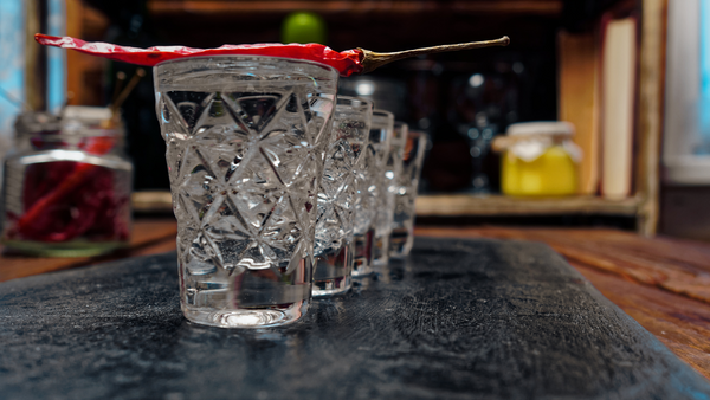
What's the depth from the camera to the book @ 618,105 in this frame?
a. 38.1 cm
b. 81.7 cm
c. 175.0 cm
b
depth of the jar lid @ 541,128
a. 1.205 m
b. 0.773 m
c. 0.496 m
b
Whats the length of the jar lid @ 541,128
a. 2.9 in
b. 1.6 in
a
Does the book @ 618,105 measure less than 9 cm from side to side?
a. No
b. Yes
b
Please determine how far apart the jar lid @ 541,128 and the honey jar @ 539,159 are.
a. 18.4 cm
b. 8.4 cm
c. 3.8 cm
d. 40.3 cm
c
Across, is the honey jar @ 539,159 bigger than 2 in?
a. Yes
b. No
a
